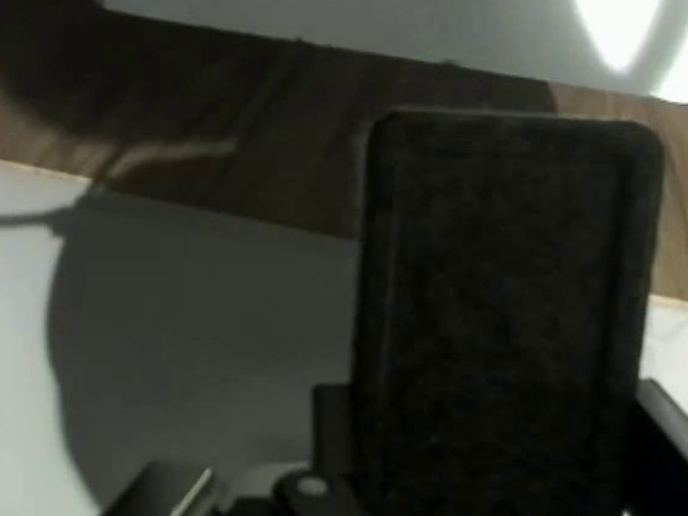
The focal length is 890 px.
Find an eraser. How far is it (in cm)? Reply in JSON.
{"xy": [514, 321], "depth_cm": 16.0}
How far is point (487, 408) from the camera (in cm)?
16.0
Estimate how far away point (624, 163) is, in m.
0.155
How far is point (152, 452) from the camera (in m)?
0.394
